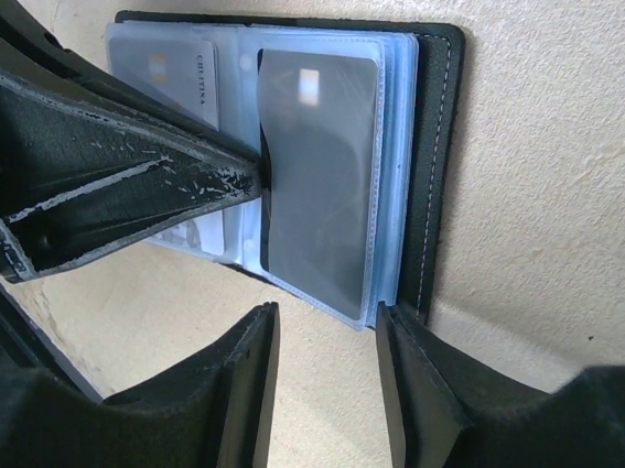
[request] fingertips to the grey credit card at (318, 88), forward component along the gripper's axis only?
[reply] 2.1 in
